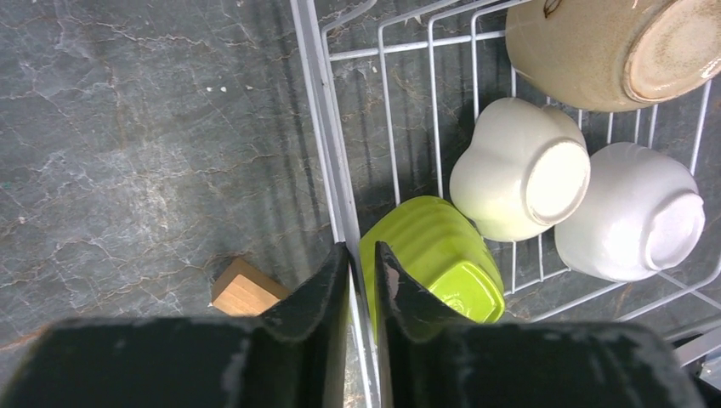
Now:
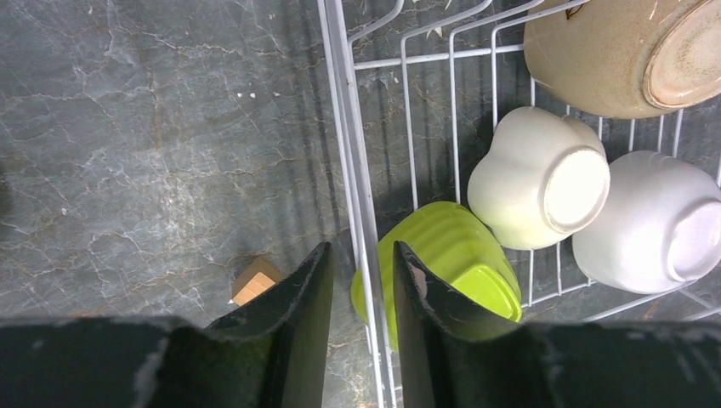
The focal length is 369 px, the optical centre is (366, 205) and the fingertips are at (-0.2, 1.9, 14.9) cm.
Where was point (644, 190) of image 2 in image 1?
[623, 183]
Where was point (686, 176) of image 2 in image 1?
[663, 168]
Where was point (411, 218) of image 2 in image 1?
[393, 214]
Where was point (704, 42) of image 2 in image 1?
[683, 35]
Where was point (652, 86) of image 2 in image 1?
[632, 81]
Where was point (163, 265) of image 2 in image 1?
[137, 271]
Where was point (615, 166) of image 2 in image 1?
[595, 159]
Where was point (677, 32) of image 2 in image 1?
[653, 29]
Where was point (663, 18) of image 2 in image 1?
[639, 15]
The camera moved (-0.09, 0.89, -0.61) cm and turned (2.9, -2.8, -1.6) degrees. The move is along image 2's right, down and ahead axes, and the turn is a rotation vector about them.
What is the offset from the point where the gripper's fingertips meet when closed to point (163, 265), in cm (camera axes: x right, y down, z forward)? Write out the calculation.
In image 1: (137, 271)
Lens distortion: small
Without the rotation = (137, 271) rotated by (-2.9, 2.8, 1.6) degrees = (157, 282)
Shift in y = 282 - 265 = 17 px
Pixels from centre = 282 - 205 = 77 px
Depth = (focal length * move down - pixels from centre * move ahead) / shift = (369 * 0.89 - 77 * (-0.61)) / 17 = (328.41 - (-46.97)) / 17 = 375.38 / 17 = 22.1 cm
Right of the camera ≈ -12.3 cm
Down from the camera ≈ 3.7 cm
From the fingertips = (right, down, depth) - fingertips = (-12.3, 3.7, 22.1) - (-0.2, 1.9, 14.9) = (-12.1, 1.8, 7.2) cm
If I closed now, would that point be between the fingertips? no
